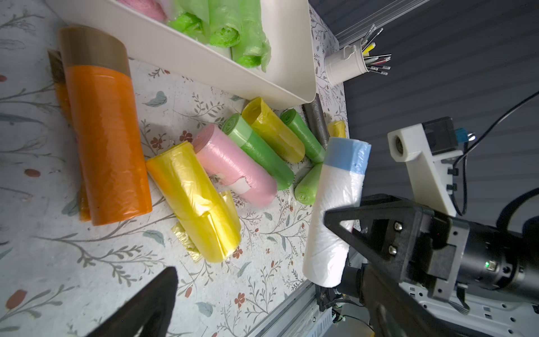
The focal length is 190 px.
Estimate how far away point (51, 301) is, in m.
0.145
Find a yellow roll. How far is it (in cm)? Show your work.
Position in the image: (205, 209)
Endpoints: (169, 149), (232, 253)
Span in the image = sqrt((232 - 169)**2 + (253 - 149)**2) = 122 px
Physical span ~ 12.5 cm
Depth = focal length * physical span / span in the image = 190 * 12.5 / 122 = 19.5 cm
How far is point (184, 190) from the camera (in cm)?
18.7
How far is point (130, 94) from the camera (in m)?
0.169
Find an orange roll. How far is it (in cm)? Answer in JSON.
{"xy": [94, 54], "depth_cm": 15.0}
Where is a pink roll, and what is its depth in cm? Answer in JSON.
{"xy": [223, 159], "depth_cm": 22.4}
